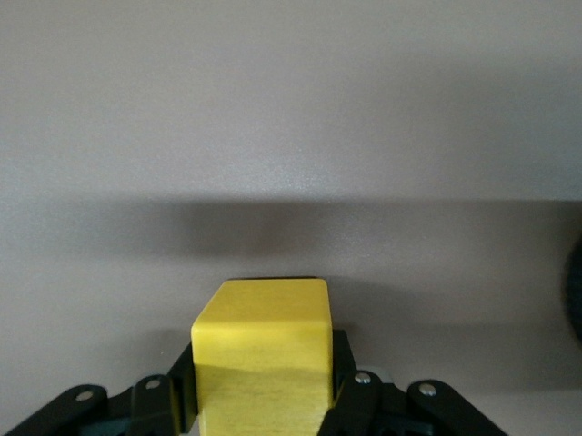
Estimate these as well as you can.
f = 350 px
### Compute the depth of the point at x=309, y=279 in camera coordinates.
0.172 meters.

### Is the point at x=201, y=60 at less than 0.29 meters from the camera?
Yes.

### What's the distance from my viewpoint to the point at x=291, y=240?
0.179 meters.

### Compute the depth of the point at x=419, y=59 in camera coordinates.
0.183 meters.

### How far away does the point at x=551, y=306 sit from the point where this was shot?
0.184 meters.

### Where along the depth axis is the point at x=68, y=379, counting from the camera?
0.173 meters.

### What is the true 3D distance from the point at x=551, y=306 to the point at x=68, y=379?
0.251 meters.

